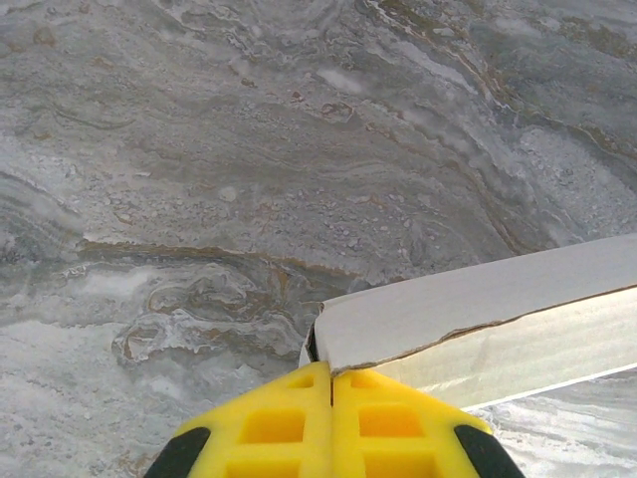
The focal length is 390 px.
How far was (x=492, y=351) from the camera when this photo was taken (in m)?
0.094

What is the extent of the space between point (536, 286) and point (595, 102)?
0.273 m

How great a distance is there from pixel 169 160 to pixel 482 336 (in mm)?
215

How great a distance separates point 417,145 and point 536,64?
129mm

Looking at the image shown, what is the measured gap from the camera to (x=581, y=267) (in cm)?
10.9

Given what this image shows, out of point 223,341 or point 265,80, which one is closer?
point 223,341

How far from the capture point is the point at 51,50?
0.257 m

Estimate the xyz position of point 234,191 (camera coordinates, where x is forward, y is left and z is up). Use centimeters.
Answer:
(24.3, 5.5, 3.0)

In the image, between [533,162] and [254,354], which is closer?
[254,354]

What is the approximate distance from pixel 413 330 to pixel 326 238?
0.495 ft

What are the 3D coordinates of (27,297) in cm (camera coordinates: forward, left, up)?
(21.3, 16.3, -3.2)

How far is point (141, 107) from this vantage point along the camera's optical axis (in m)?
0.253

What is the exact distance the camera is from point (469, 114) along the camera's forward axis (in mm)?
280

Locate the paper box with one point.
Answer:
[468, 320]

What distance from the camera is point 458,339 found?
0.300 ft

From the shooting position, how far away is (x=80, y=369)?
0.675 feet

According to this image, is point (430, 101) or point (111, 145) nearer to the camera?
point (111, 145)

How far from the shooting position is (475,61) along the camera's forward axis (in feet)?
0.965
